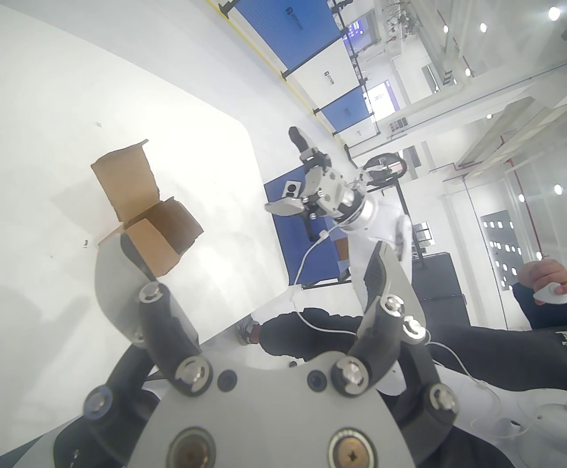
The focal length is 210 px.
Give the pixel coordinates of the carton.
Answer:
(146, 217)

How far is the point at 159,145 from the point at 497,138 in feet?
26.263

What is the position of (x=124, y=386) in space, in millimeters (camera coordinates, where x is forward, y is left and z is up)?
(66, 50, -51)

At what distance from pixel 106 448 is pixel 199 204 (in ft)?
1.538

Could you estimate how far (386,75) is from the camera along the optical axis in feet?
16.538

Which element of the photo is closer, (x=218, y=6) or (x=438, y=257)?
(x=218, y=6)

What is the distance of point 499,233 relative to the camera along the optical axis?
16.774 ft

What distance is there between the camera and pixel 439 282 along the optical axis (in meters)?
3.939

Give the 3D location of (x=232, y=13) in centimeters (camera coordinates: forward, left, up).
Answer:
(253.0, 55.4, 281.6)

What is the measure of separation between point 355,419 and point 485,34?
6.881m

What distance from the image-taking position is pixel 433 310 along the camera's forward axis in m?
3.939

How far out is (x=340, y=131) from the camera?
17.733 feet

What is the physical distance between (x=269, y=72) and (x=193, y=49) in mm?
1734

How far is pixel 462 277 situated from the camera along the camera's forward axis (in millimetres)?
5428

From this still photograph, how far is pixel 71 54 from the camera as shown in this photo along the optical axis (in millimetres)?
324

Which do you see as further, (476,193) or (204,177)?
(476,193)

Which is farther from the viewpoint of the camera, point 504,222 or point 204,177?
point 504,222

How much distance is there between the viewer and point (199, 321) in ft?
1.313
